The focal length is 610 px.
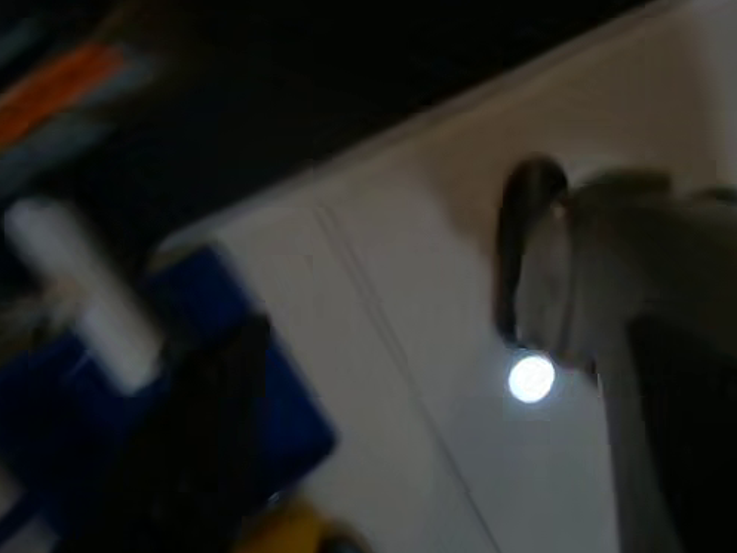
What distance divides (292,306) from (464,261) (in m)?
0.192

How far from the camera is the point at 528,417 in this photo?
2.190 feet

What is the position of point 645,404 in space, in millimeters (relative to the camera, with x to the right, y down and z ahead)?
(47, 21, 98)

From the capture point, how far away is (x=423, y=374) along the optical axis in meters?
0.666

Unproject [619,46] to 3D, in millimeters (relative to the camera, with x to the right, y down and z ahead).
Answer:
(245, -225, 570)

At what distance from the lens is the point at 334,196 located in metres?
0.632

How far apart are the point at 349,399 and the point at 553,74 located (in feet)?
1.329

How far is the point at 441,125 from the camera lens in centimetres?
60.3

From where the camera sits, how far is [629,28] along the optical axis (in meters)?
0.565

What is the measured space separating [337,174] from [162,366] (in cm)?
25.2

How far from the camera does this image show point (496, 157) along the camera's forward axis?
0.605 meters

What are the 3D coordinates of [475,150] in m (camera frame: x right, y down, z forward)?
(0.109, -0.128, 0.606)

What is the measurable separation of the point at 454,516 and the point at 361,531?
0.363ft

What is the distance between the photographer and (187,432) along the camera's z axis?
0.272ft

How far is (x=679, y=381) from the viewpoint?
9.1cm

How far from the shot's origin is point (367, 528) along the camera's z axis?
2.312 ft

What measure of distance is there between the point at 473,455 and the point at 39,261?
478 millimetres

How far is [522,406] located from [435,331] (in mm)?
133
